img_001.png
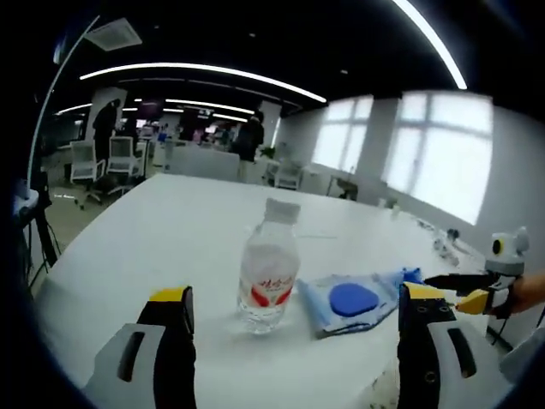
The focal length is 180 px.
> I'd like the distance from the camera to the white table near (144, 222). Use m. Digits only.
0.383
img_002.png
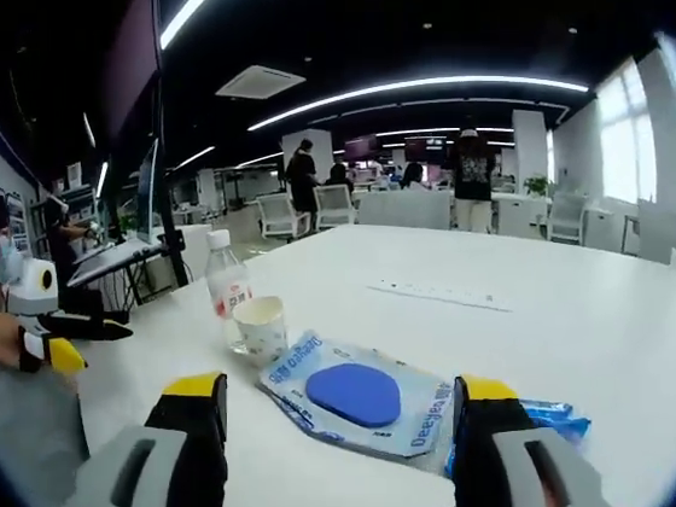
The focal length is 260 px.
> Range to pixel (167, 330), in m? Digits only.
0.401
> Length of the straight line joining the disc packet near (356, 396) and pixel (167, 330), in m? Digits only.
0.393
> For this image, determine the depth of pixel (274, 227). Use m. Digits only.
3.233
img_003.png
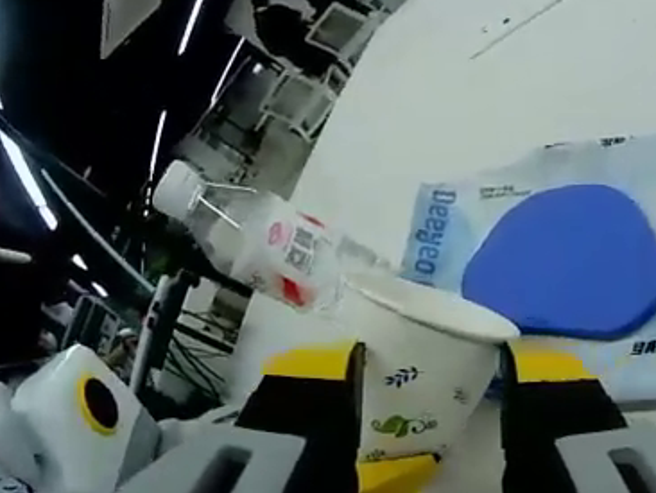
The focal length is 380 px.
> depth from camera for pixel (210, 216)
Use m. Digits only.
0.216
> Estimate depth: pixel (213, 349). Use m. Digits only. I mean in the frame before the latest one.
0.344
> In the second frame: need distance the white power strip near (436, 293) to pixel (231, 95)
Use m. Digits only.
3.748
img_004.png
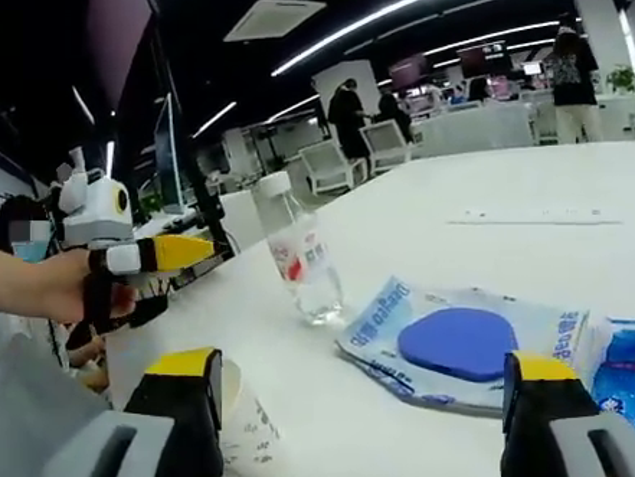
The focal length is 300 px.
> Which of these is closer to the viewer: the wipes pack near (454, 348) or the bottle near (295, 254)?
wipes pack
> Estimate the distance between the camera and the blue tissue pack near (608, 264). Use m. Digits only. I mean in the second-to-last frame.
0.122
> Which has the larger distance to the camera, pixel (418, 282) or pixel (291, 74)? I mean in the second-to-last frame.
pixel (291, 74)
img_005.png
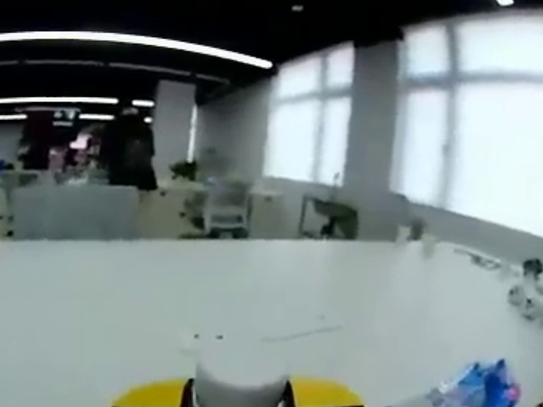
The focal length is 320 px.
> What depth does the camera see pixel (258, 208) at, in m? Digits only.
3.413
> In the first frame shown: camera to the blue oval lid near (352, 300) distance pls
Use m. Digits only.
0.264
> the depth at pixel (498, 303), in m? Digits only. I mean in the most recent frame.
0.718
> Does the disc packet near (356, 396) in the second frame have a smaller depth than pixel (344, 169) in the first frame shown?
Yes
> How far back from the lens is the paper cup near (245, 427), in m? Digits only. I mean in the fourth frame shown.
0.159
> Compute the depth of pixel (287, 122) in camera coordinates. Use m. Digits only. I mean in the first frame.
6.219
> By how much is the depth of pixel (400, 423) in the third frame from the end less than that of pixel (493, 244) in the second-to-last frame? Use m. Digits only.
0.239
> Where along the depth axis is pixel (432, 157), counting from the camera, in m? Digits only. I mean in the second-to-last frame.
1.139
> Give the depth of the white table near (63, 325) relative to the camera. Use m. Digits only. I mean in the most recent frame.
0.363
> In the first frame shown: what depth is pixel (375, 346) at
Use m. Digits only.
0.173
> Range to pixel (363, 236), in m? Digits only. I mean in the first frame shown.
0.625
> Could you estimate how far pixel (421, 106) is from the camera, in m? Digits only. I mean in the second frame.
4.569
